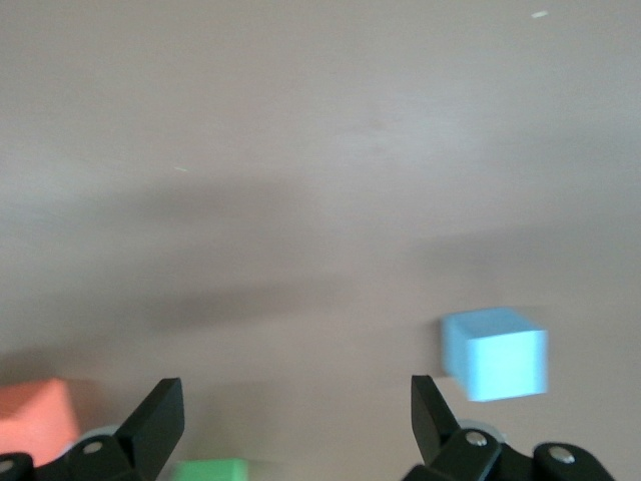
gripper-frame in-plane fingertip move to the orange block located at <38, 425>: 22.8 cm to the left, 11.3 cm down
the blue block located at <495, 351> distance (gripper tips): 22.6 cm
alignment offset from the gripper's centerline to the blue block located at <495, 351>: 15.7 cm to the right, 5.1 cm down
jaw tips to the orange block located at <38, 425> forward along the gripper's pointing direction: 15.1 cm
